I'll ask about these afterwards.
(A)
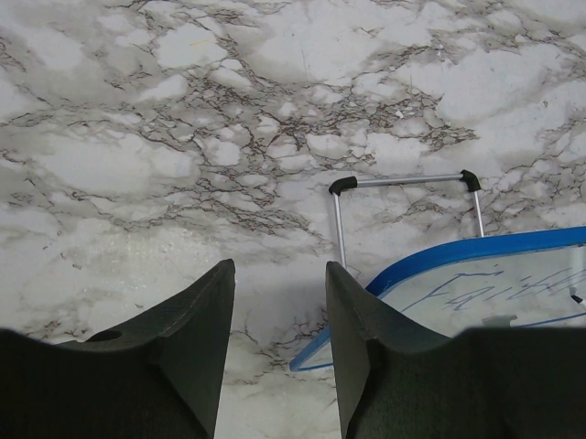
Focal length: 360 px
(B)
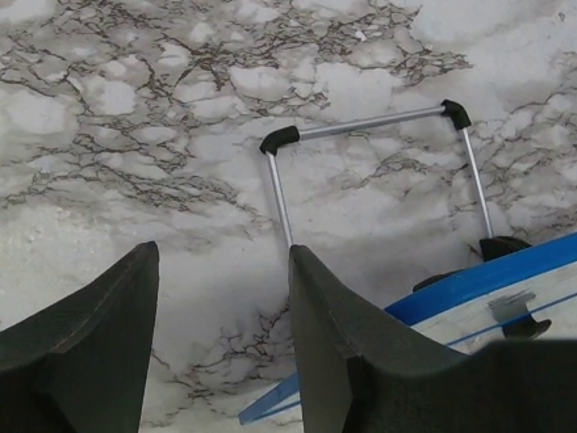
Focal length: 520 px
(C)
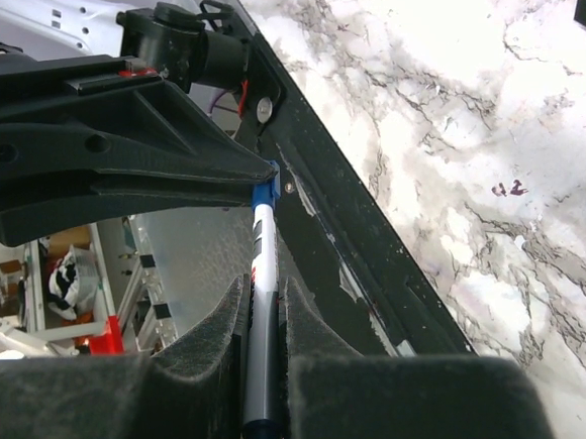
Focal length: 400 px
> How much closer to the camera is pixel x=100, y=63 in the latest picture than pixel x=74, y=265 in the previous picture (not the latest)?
8.5 centimetres
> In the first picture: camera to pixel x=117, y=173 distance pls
27.9 centimetres
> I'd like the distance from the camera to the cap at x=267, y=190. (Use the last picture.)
19.3 centimetres
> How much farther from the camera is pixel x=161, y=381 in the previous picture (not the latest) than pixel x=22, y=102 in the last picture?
12.7 centimetres
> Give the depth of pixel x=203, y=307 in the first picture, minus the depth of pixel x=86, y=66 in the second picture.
-18.8 centimetres
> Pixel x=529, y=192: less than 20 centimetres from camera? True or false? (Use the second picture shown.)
False
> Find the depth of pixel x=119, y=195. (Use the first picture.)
27.7 centimetres
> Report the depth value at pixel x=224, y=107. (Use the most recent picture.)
54.9 centimetres
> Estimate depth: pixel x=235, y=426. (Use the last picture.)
8.1 centimetres
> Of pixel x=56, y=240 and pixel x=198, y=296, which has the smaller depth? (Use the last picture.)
Pixel x=198, y=296
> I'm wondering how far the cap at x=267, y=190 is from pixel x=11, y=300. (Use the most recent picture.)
223.6 centimetres
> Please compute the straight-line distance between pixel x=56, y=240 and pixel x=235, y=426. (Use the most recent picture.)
231.3 centimetres
